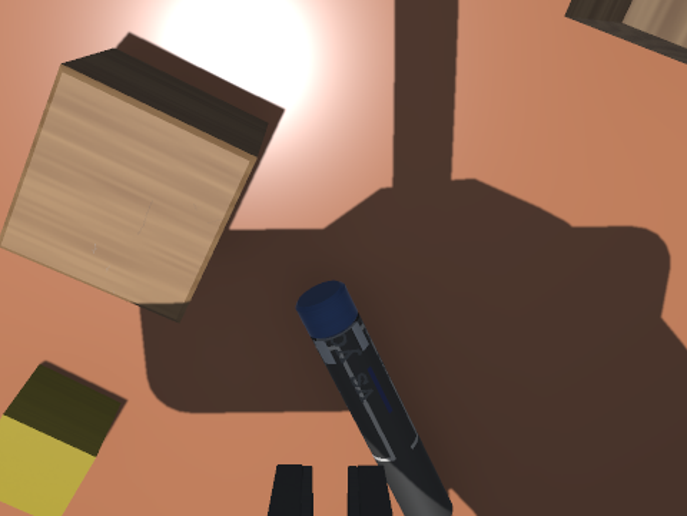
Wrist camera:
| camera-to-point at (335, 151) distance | 183 mm |
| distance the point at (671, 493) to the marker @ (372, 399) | 109 mm |
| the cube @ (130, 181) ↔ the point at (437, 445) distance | 128 mm |
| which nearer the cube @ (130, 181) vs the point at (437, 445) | The cube @ (130, 181) |
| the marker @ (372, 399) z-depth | 193 mm |
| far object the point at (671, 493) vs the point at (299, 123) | The point at (671, 493) |
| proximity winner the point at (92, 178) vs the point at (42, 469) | The point at (92, 178) |
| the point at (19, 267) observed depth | 191 mm |
